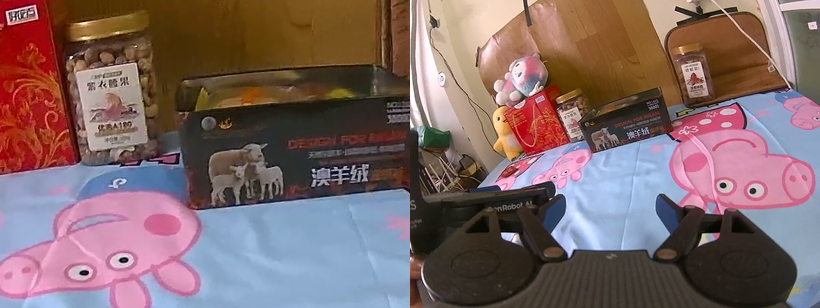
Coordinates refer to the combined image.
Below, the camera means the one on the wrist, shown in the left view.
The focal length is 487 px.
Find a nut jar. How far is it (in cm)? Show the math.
Pixel: (114, 89)
Endpoints: (68, 94), (156, 83)
Span in the image = sqrt((156 - 68)^2 + (94 - 83)^2) = 89 px
Physical span ≈ 9.2 cm
Depth = focal length * physical span / span in the image = 487 * 9.2 / 89 = 50.3 cm
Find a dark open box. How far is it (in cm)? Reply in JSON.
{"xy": [300, 142], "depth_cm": 37.4}
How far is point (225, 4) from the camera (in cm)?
56.1
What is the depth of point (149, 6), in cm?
56.1
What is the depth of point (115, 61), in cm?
46.7
